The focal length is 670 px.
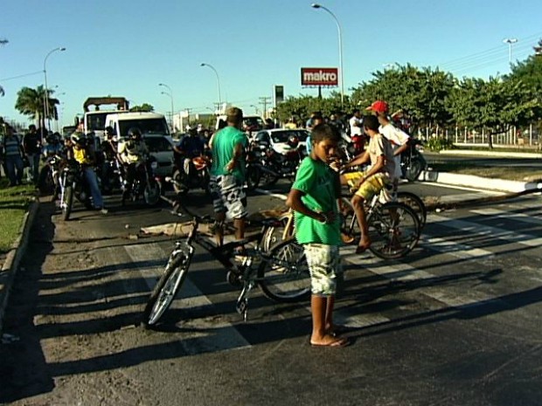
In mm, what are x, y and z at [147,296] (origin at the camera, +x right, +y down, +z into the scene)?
(-1328, 1004, 7234)

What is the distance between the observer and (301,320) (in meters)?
6.20

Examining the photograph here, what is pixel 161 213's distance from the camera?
13.8 meters

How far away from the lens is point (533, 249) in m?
8.84

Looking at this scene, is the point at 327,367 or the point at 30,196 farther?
the point at 30,196

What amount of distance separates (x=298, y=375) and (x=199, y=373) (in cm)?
74

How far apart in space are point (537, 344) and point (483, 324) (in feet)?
1.98

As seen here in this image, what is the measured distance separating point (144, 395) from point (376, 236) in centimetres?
442

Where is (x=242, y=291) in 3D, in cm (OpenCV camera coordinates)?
(-27, 83, 633)

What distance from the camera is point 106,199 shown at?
16.9 m

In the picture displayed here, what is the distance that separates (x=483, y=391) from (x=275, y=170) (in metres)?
15.2

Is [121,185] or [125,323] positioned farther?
[121,185]

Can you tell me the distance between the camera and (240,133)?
8500mm

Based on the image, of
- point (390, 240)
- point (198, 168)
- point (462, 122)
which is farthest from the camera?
point (462, 122)

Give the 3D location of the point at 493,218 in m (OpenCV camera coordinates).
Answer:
(3.73, 0.26, 11.30)

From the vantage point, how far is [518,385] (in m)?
4.56

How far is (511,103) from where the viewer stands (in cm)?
3797

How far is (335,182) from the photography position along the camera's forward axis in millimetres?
5672

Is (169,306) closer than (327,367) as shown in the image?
No

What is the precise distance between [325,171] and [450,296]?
2.21 m

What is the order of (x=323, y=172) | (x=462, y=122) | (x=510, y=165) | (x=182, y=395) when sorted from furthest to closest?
(x=462, y=122) > (x=510, y=165) > (x=323, y=172) > (x=182, y=395)

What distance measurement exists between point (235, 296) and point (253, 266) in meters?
0.83

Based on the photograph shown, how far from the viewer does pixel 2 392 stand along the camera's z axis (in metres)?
4.85
